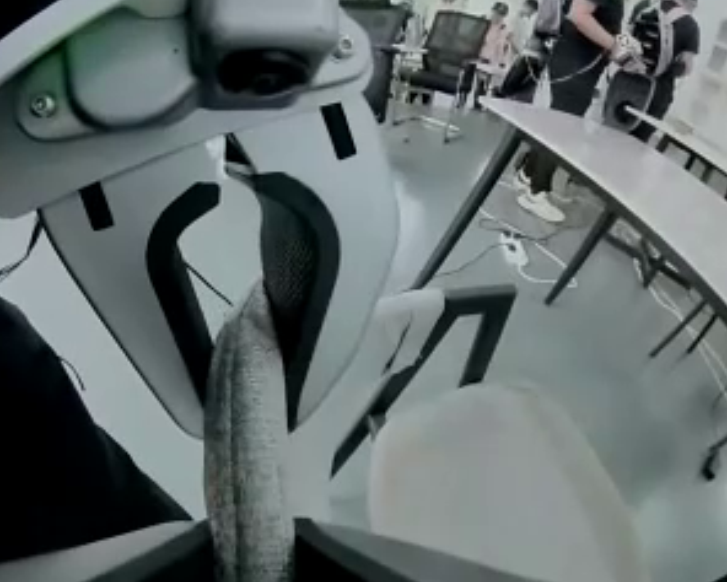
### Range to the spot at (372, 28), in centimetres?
185.0 cm

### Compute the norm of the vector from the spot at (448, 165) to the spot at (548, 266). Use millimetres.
1093 mm

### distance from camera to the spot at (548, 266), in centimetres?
185.7 cm

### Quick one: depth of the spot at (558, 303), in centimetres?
165.6 cm

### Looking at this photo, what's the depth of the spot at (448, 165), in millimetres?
2606 mm

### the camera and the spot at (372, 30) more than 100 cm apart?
yep

